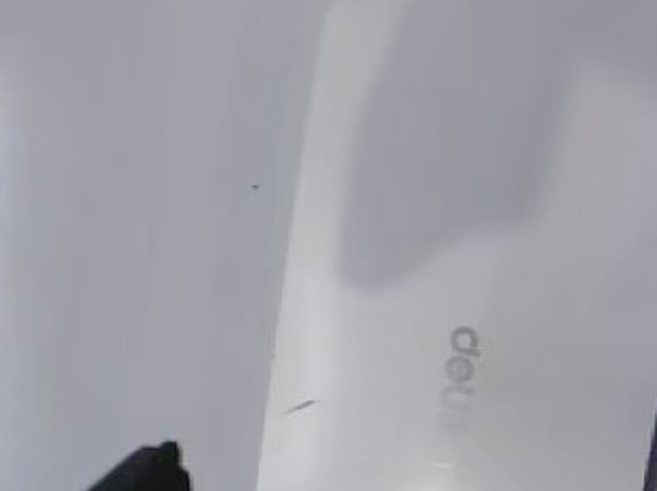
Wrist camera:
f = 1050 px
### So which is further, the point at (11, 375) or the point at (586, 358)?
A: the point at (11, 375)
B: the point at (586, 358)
A

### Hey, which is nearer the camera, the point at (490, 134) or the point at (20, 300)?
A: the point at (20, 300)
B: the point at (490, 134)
B

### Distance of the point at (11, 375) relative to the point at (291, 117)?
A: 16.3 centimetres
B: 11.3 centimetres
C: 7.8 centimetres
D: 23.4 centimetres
C

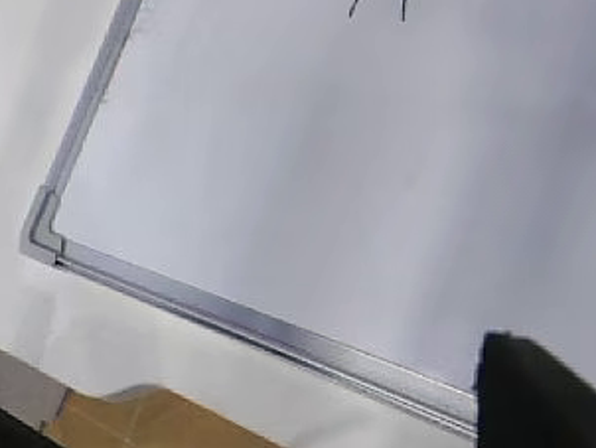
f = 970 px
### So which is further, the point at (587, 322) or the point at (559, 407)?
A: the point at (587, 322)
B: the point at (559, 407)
A

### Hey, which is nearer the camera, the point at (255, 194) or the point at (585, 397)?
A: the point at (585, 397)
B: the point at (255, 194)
A

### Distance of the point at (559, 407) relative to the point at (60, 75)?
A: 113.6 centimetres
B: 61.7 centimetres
B

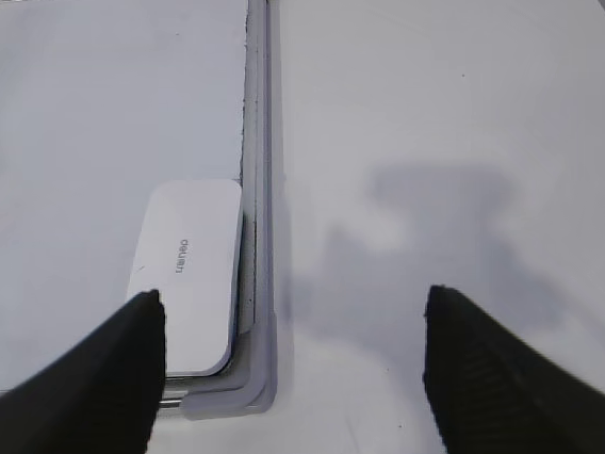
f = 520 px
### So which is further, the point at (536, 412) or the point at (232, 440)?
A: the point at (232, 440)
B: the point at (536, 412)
A

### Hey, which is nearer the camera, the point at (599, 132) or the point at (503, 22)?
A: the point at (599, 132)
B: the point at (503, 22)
A

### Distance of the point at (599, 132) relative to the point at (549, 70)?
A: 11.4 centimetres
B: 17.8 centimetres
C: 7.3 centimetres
C

